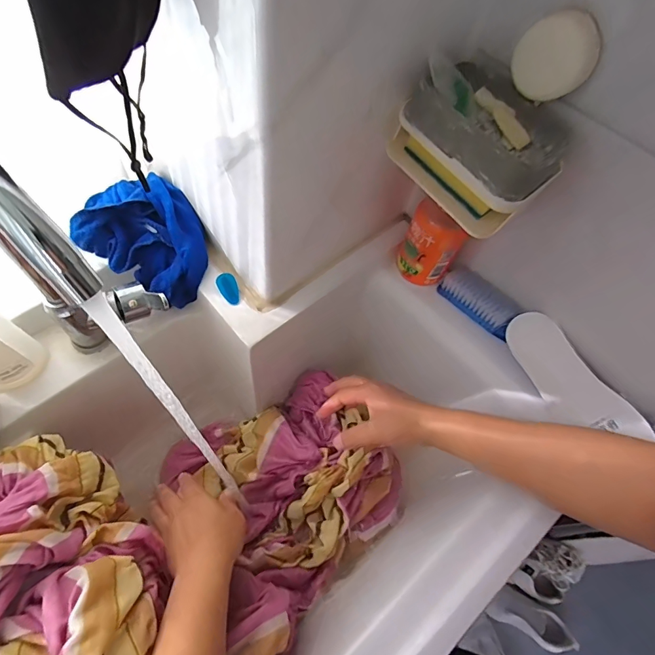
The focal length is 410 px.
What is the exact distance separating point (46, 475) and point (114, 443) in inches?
9.42

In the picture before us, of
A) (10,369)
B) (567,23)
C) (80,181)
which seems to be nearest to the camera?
(567,23)

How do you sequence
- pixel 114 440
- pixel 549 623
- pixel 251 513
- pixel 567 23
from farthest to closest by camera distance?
pixel 549 623 → pixel 114 440 → pixel 251 513 → pixel 567 23

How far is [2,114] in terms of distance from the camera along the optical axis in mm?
383

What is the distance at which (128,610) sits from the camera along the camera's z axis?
294 millimetres

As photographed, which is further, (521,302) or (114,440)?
(114,440)

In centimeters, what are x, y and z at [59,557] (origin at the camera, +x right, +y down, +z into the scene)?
(-21.5, 18.5, 30.4)

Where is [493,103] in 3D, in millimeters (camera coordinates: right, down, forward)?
(142, -193, 379)

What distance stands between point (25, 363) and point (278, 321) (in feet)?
0.884

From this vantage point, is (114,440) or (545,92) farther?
(114,440)

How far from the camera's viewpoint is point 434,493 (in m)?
0.549

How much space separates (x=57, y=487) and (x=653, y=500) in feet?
1.552

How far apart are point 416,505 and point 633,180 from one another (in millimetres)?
426

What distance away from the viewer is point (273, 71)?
0.260 meters

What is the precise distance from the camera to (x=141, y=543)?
35.7cm

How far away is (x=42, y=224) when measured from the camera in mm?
197

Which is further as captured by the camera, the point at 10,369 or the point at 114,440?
the point at 114,440

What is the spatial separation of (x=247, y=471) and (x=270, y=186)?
1.195ft

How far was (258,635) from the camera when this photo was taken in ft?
1.143

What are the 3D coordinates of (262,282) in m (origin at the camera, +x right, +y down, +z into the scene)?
(-0.072, -0.047, 0.443)

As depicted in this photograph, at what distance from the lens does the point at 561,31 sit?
32.8 cm

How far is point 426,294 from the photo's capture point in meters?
0.536

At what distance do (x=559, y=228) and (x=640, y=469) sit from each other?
0.238 metres
